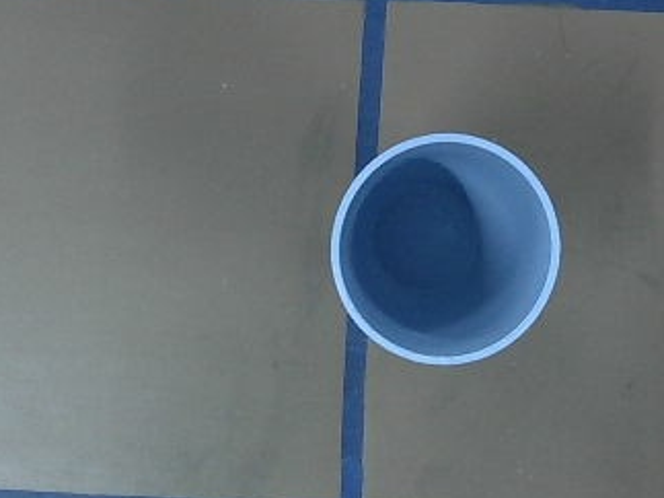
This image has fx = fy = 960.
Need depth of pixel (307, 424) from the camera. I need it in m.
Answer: about 0.437 m
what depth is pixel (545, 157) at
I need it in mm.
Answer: about 428 mm
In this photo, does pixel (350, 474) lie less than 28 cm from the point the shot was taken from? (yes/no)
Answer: no
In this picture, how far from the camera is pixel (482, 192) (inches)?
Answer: about 15.7 in
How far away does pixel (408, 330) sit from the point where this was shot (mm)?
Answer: about 372 mm
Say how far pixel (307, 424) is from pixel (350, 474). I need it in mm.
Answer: about 30 mm
